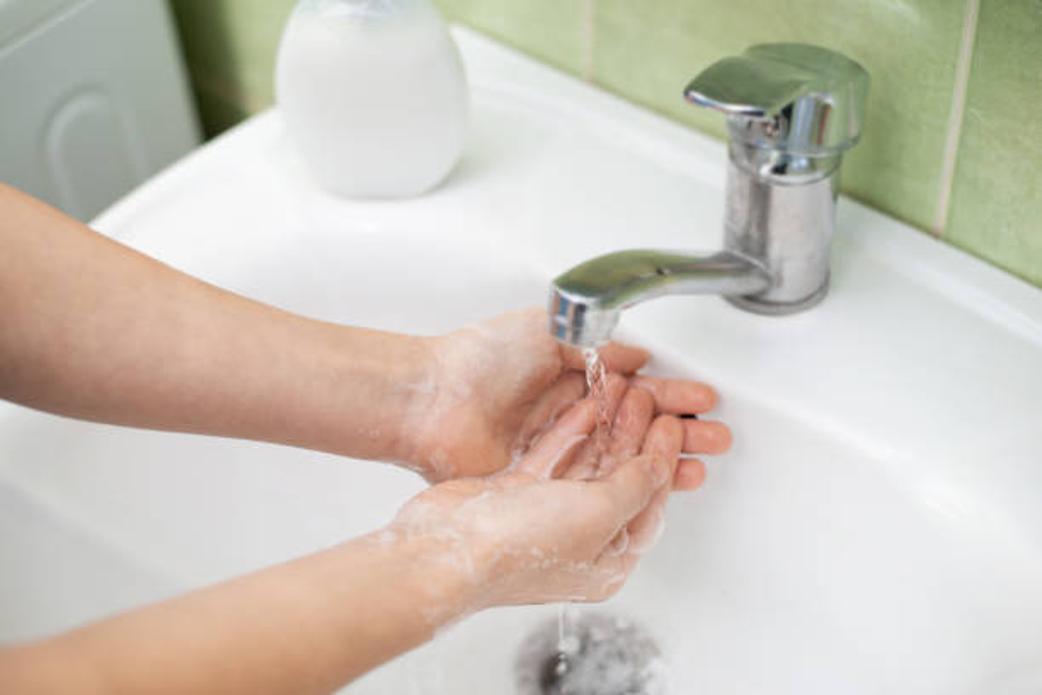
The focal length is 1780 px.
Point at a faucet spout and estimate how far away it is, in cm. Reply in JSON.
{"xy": [642, 283], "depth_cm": 85.9}
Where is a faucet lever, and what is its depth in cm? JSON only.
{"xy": [787, 97], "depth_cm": 83.5}
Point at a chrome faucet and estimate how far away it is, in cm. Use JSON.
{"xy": [761, 195], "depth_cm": 89.8}
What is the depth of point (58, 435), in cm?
92.5
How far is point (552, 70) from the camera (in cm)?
110.7
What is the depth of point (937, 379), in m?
0.913
